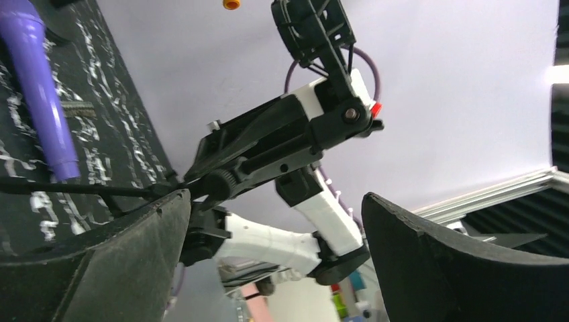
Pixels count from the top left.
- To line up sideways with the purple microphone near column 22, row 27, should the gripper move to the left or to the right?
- Left
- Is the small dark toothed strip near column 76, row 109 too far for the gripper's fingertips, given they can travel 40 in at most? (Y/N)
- N
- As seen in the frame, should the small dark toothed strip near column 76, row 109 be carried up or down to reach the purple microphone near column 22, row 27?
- Up
